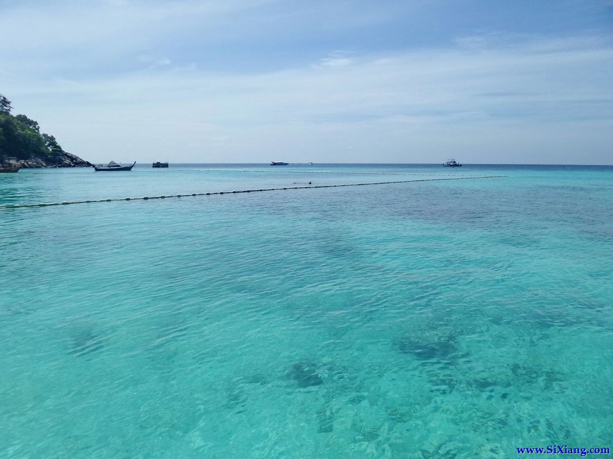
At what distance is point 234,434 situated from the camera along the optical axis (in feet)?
21.9

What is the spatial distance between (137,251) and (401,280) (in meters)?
14.2

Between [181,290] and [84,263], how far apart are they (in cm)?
706

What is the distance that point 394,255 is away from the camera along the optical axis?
18.2 metres

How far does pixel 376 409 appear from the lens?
7.22 metres

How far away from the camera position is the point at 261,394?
771 cm

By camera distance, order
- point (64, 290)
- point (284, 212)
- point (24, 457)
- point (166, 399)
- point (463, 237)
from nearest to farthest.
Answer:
point (24, 457) < point (166, 399) < point (64, 290) < point (463, 237) < point (284, 212)

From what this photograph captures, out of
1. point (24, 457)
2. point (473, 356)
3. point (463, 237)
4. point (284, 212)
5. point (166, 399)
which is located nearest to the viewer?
point (24, 457)

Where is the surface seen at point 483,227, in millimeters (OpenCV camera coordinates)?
(13452, -153, 25859)

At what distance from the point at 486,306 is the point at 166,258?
14.6m

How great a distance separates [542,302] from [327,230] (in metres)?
14.2

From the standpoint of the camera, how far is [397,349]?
369 inches

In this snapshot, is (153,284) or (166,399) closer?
(166,399)

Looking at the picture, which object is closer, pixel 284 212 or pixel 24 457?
pixel 24 457

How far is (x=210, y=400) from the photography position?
7492mm

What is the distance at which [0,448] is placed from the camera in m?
6.14

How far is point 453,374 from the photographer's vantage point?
8.29 metres

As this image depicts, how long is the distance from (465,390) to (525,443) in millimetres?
1494

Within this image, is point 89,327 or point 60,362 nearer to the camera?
point 60,362

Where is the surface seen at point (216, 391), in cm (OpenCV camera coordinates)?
(-205, 371, 780)

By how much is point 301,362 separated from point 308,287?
4846mm

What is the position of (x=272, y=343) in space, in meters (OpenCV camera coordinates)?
(-0.99, 3.26, 9.73)

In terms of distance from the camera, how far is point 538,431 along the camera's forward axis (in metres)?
6.63
